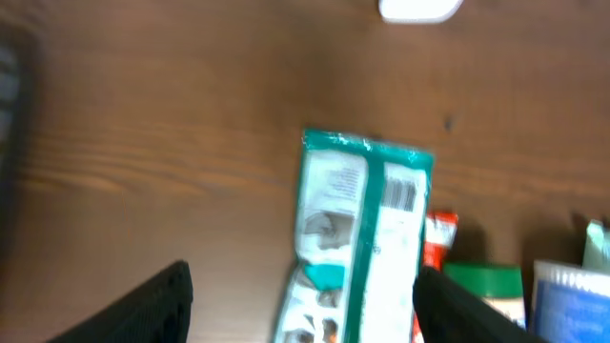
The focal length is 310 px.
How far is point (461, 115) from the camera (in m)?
0.354
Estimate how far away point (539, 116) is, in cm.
36.5
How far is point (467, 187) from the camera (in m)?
0.341
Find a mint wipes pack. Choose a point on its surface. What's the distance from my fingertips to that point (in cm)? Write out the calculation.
Where the fingertips would meet: pixel (304, 281), depth ~ 9.5 cm
Mint wipes pack: pixel (365, 180), depth ~ 30.7 cm
Forward = object depth - fingertip depth = 30.7 - 9.5 = 21.2 cm
Right of the fingertips ~ 5.8 cm
Down from the fingertips ~ -2.5 cm
Straight-line distance = sqrt(forward**2 + right**2 + down**2) = sqrt(21.2**2 + 5.8**2 + (-2.5)**2) = 22.1 cm
